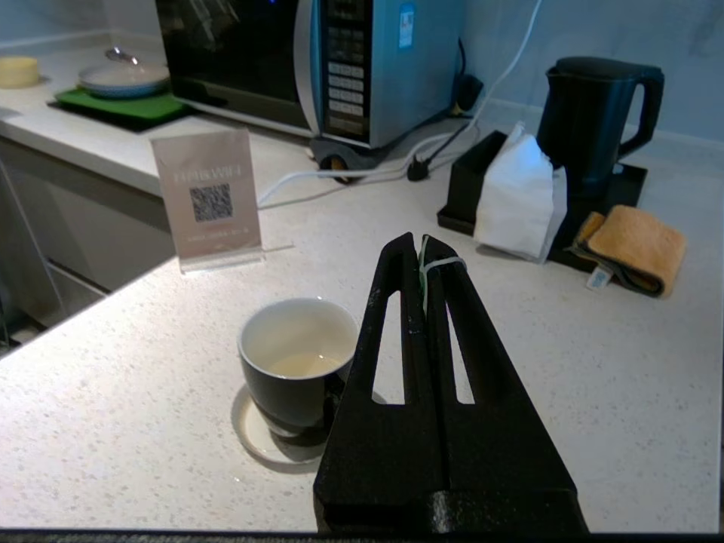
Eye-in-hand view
1. What's the distance to pixel (207, 151) from the camera position? Roughly is fine. Answer in a sentence.
The distance from the camera to pixel (207, 151) comes out to 53 centimeters.
2. From where this photo was taken, how far away is the orange cloth at (635, 246)? Roughly is fine. Answer in a sentence.
The range from the camera to the orange cloth at (635, 246) is 59 centimeters.
3. Which is further into the scene, pixel (716, 438) or pixel (434, 108)? Answer in a sentence.
Out of pixel (716, 438) and pixel (434, 108), the one further from the camera is pixel (434, 108).
4. What distance is pixel (617, 251) from the camera at? Roughly is fine. Answer in a sentence.
Pixel (617, 251) lies at roughly 58 centimeters from the camera.
5. Guess how far pixel (604, 240) is from the lens. Roughly is fine. Answer in a sentence.
Pixel (604, 240) has a depth from the camera of 60 centimeters.
